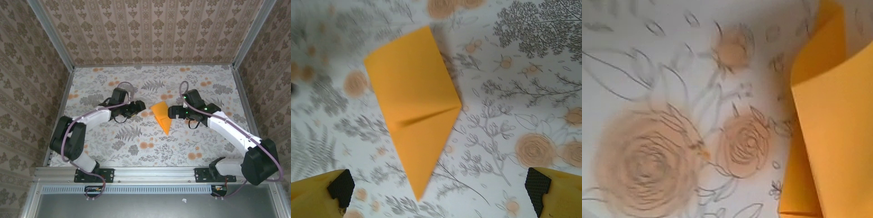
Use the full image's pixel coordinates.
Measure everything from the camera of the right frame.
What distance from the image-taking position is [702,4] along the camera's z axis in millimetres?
168

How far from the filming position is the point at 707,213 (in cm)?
17.2

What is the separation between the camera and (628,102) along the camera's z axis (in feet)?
0.50

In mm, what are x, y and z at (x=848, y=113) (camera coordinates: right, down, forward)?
(52, 2, 185)

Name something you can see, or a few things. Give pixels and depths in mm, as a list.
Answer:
- paper (854, 204): 198 mm

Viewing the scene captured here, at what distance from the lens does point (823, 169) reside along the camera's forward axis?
0.18m

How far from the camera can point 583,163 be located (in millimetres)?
144

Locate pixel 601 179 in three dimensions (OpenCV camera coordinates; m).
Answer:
(-0.041, 0.023, 0.147)

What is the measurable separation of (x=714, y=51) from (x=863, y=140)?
80 millimetres

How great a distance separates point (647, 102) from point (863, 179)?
0.350 ft

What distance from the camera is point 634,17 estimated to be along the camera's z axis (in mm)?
153

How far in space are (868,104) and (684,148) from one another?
0.09 meters

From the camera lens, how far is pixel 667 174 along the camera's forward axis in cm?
16.1

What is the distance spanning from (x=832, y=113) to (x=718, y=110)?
47 mm

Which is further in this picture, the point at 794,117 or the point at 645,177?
the point at 794,117

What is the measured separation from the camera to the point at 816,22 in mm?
205

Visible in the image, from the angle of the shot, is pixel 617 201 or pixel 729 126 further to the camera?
pixel 729 126

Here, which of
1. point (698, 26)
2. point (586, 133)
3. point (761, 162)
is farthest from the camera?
point (761, 162)
